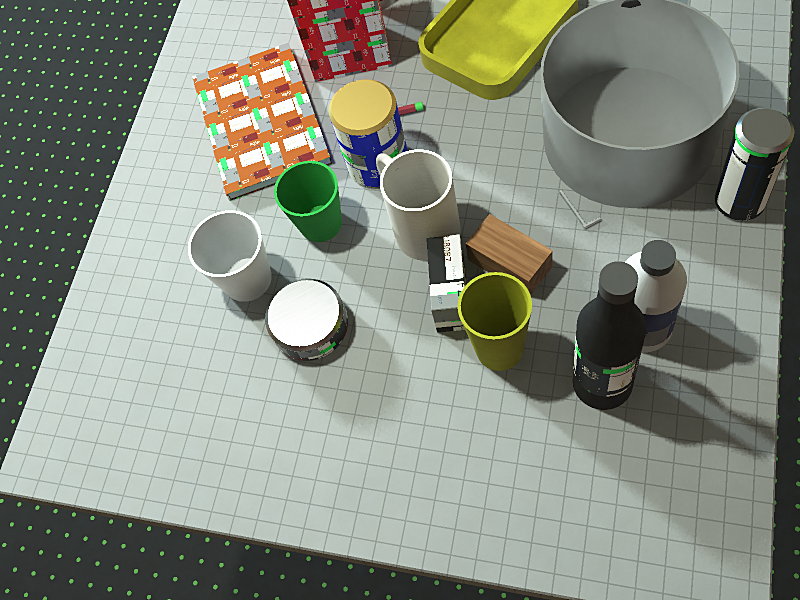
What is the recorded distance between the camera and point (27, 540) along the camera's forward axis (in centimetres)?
182.5

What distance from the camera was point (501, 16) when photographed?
1157 mm

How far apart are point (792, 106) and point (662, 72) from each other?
1085 mm

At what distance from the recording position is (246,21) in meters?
1.218

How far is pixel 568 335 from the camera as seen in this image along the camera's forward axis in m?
0.963

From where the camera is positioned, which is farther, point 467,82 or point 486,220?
point 467,82

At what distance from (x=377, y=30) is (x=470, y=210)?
246 mm

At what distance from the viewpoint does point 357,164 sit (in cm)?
103.5

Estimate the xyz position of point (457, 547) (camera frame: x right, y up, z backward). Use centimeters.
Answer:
(5.5, -23.7, -88.5)

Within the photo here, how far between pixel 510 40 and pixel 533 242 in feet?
1.006

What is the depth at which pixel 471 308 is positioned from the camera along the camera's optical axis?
91.3 cm

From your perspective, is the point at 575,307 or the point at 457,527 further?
the point at 575,307

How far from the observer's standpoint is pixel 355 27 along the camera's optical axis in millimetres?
1082

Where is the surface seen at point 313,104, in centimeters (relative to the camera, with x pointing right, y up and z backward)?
(-10.7, 24.1, -114.2)

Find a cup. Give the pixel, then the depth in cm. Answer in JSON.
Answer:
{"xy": [229, 253], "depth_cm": 103.9}

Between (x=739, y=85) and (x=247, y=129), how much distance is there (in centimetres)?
58.0

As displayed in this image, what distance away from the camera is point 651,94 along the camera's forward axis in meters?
1.074

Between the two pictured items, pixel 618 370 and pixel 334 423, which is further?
pixel 334 423

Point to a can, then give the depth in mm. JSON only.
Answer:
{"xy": [306, 319], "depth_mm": 974}
